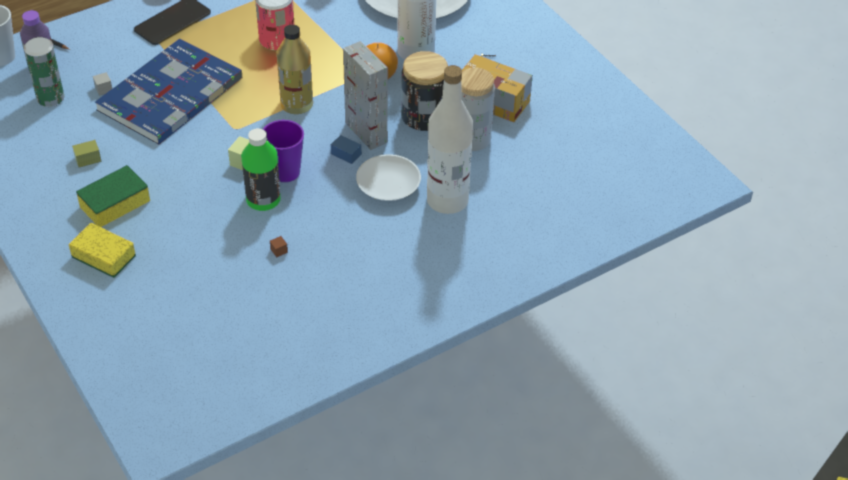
What's the depth to the sponge located at <102, 250>? Answer in centimetres. Answer in JSON.
Answer: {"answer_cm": 236}
Distance of the jar located at <421, 88> from the lens? Answer in centimetres. Answer in JSON.
Answer: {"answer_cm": 254}
Which is farther out, the surface at <656, 115> or the surface at <14, 314>? Answer in JSON.
Answer: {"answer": "surface at <14, 314>"}
What is the distance between the camera and the book located at <168, 91>? Answer in centimetres. Answer in JSON.
Answer: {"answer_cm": 266}
